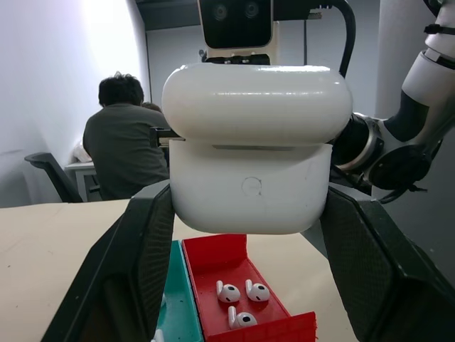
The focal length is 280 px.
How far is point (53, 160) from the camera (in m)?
0.947
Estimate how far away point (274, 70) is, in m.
0.073
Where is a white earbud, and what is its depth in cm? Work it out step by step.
Pixel: (258, 292)
Endpoints: (253, 301), (259, 283)
Size in the image = sqrt((259 - 253)^2 + (301 - 283)^2) = 19 px
True size: about 1.8 cm
Distance = focal length * true size / size in the image = 280 * 1.8 / 19 = 26.5 cm
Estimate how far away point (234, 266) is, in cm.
34.3
